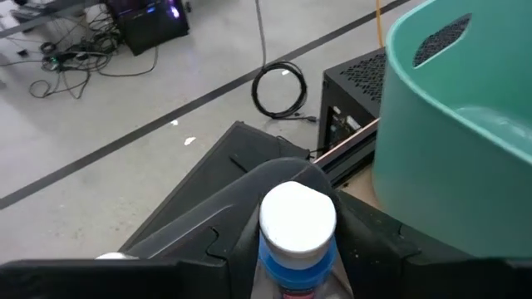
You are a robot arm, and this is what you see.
[request] Tell me if the white cap at [298, 213] is wider than 5 cm.
[reply] No
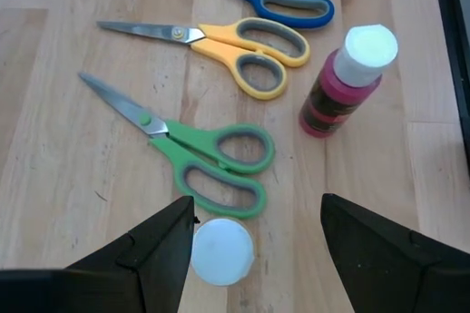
[request] Tell me if the magenta bottle at [347, 81] is wider than 5 cm.
[reply] No
